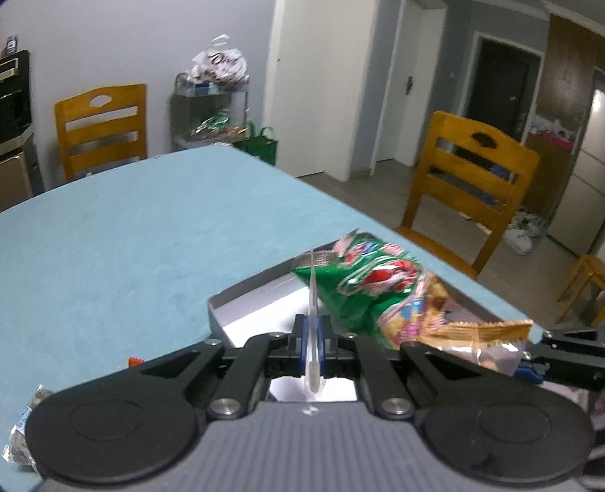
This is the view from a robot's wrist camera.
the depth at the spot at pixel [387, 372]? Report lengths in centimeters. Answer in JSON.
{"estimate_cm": 7.5}

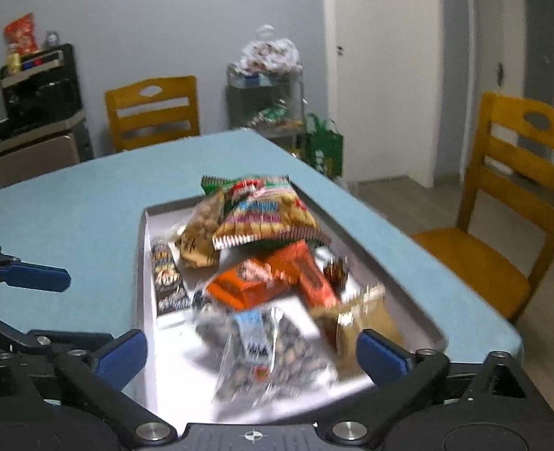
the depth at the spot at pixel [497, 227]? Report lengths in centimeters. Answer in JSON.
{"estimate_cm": 177.9}

